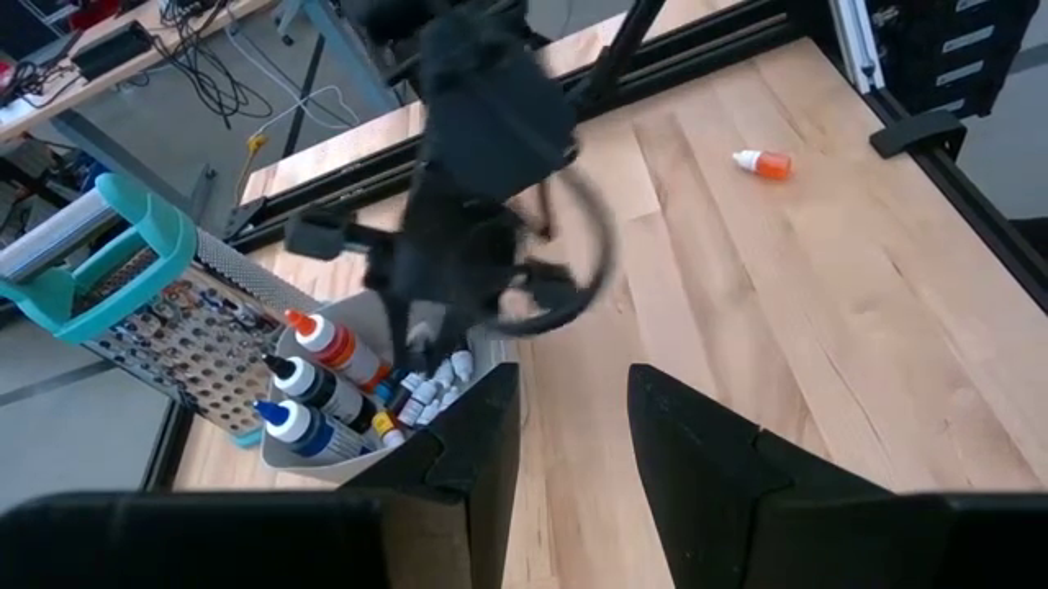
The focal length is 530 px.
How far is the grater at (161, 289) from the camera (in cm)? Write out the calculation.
True size ≈ 12.4 cm
Edges: (118, 364), (197, 229)
Apparent size = √((197 - 118)² + (364 - 229)²) = 156 px
Distance = focal length · true size / apparent size = 530 · 12.4 / 156 = 42.1 cm
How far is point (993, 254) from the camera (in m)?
0.357
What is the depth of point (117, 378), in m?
2.186
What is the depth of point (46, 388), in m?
2.343
